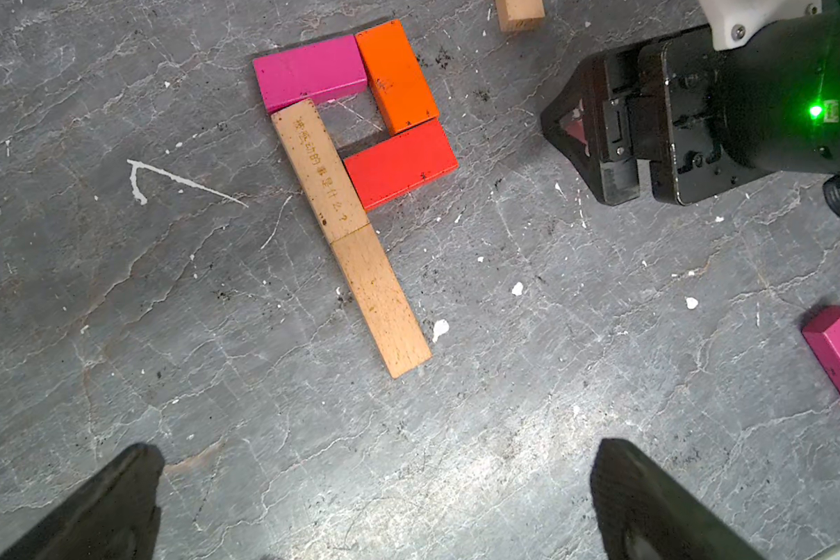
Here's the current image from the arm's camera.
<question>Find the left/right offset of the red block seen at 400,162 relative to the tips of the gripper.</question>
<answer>About 0.012 m to the right, I think.</answer>
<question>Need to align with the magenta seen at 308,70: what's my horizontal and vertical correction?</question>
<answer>0.040 m to the left and 0.037 m up, roughly.</answer>
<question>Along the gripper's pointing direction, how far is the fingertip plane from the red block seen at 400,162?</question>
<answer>Looks like 0.185 m.</answer>
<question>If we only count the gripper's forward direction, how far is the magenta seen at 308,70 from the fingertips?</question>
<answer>0.208 m or so.</answer>
